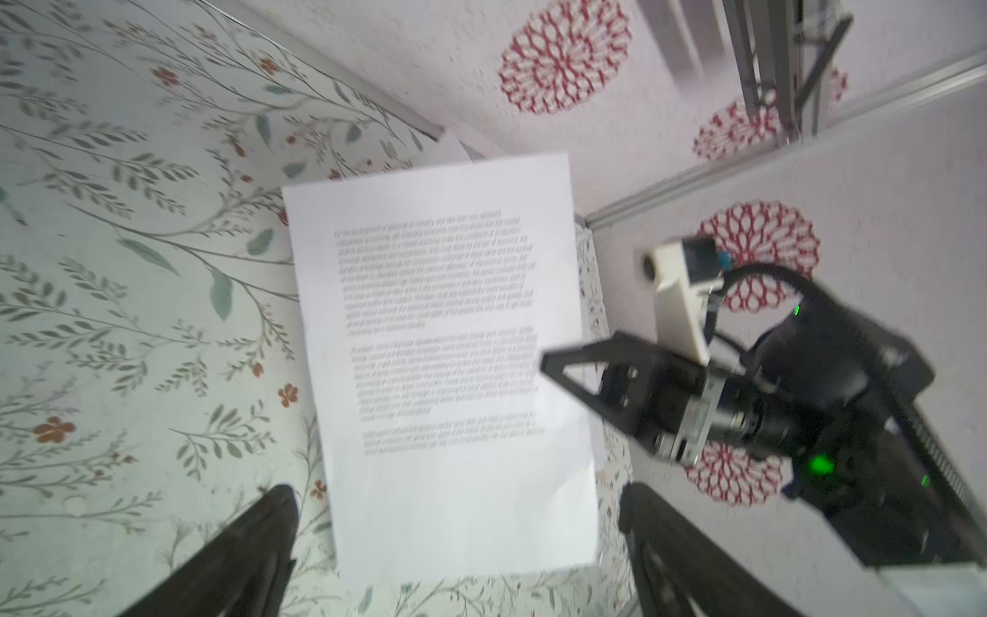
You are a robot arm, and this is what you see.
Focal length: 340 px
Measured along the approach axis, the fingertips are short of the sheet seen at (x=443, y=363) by 6.2 in.
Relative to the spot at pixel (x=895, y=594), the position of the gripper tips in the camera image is higher.
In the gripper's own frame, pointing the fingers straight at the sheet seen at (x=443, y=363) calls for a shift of 0.6 in left and 2.7 in down.
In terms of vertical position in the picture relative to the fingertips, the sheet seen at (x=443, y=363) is further up.
